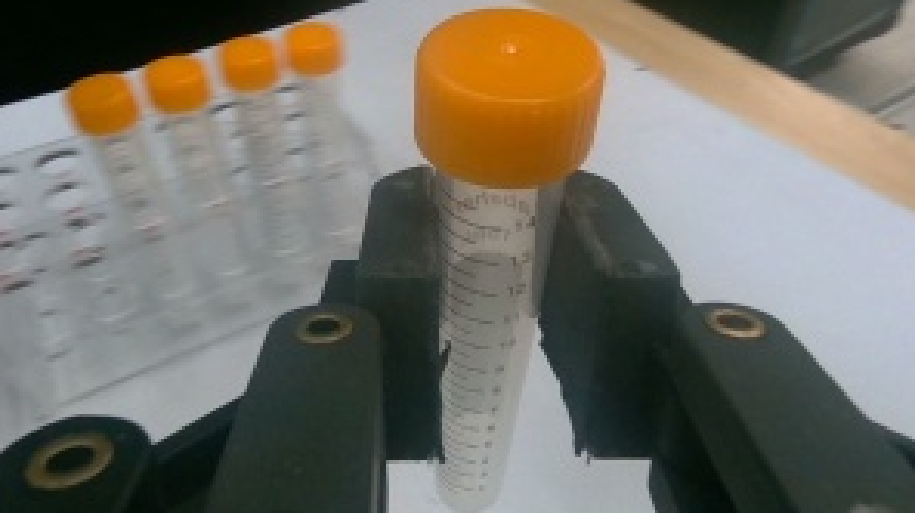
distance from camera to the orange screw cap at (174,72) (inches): 8
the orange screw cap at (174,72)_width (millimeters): 17
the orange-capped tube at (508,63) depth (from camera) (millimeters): 68
